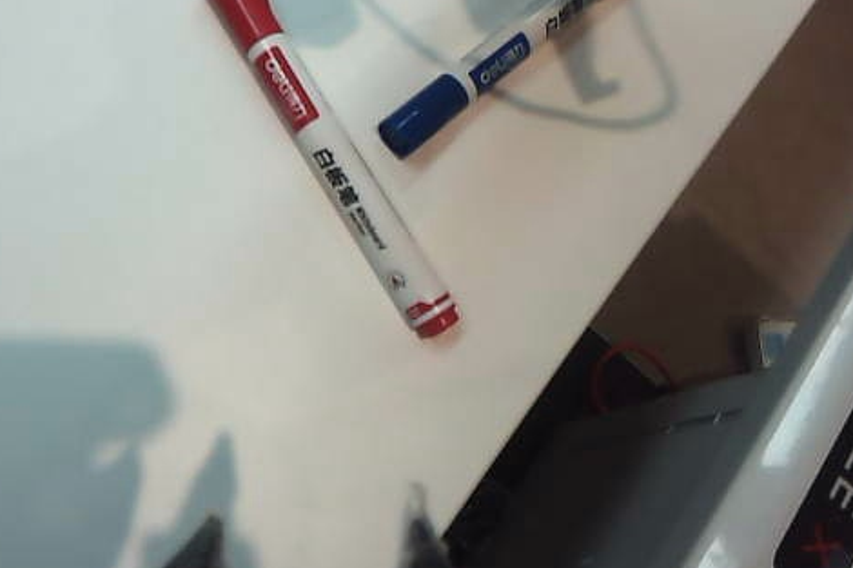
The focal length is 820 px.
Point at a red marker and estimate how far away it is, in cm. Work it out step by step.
Location: (409, 280)
Edges: (305, 161), (347, 135)
Apparent size = sqrt((347 - 305)^2 + (161 - 135)^2) = 49 px
Actual size: about 1.6 cm
Distance = focal length * actual size / apparent size = 820 * 1.6 / 49 = 26.8 cm
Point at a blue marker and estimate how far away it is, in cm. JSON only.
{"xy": [498, 55], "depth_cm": 29.3}
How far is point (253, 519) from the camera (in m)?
0.245
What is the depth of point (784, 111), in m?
1.237
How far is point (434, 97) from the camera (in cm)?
28.3
